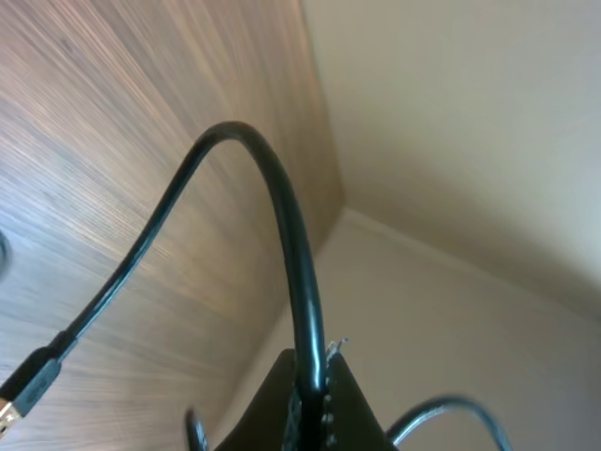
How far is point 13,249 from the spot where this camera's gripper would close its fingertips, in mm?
326

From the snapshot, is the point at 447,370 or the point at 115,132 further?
the point at 447,370

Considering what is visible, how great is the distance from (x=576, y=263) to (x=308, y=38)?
2.012ft

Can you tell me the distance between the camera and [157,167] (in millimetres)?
424

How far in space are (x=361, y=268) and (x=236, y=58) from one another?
2.149 feet

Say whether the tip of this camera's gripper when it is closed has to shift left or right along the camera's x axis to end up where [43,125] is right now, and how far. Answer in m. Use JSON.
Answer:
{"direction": "left", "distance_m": 0.193}

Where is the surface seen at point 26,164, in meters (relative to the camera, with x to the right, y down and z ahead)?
(-0.203, -0.045, 0.307)

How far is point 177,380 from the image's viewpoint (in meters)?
0.655

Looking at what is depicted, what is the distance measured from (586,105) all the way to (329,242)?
0.676m

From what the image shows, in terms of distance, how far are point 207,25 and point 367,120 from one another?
0.349m

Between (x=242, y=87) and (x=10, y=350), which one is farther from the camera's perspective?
(x=242, y=87)

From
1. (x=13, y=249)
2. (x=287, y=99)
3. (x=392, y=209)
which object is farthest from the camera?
(x=392, y=209)

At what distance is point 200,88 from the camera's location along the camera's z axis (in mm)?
431

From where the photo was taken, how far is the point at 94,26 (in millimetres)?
307

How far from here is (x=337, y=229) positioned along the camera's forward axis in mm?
1044

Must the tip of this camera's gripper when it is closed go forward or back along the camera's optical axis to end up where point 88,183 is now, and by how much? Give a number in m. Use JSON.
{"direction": "forward", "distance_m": 0.265}

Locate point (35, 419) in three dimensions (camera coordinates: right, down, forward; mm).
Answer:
(-272, 199, 421)

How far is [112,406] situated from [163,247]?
228mm

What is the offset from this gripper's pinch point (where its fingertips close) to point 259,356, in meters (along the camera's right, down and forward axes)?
(-0.097, 0.275, 0.864)

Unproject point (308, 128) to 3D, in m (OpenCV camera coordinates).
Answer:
(0.014, -0.164, 0.689)

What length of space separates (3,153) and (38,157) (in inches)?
0.96

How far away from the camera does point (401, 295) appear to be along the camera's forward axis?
95.4cm

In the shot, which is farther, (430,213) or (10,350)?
(430,213)

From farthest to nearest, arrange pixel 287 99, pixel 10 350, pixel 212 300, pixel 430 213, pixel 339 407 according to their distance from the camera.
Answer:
pixel 430 213 > pixel 212 300 > pixel 287 99 > pixel 10 350 > pixel 339 407

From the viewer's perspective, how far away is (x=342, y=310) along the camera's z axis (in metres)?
0.972

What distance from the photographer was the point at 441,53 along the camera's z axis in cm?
47.7

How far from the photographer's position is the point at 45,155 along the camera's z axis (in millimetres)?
317
